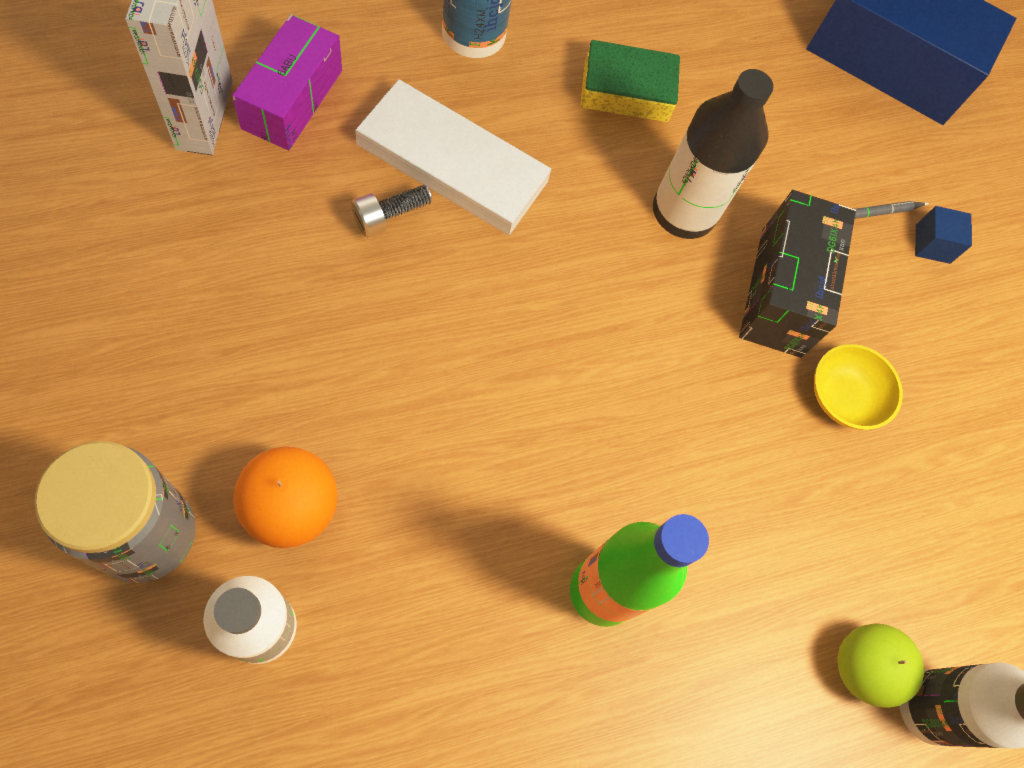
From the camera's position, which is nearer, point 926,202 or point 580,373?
point 580,373

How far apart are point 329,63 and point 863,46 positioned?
56.4 centimetres

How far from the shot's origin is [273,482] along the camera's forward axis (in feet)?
2.26

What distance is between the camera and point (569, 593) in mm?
761

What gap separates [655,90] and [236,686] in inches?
26.81

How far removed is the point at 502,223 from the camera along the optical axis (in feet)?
2.83

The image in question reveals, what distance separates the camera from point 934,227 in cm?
89.7

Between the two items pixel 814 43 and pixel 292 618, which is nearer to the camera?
pixel 292 618

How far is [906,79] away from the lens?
3.175 feet

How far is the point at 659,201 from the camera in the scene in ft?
2.90

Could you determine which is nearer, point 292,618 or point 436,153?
point 292,618

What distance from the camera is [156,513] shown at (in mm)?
629

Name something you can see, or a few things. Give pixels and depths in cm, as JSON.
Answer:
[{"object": "box", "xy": [798, 274], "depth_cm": 81.0}, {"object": "sponge", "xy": [630, 81], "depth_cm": 91.7}]

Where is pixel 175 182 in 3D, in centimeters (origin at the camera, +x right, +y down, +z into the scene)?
(-31.9, -19.1, 85.3)

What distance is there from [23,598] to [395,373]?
0.35 m

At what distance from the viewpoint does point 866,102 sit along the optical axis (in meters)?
0.99

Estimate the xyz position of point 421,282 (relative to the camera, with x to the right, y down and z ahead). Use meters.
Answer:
(-0.085, -0.096, 0.847)

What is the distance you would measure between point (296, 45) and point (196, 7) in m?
0.12
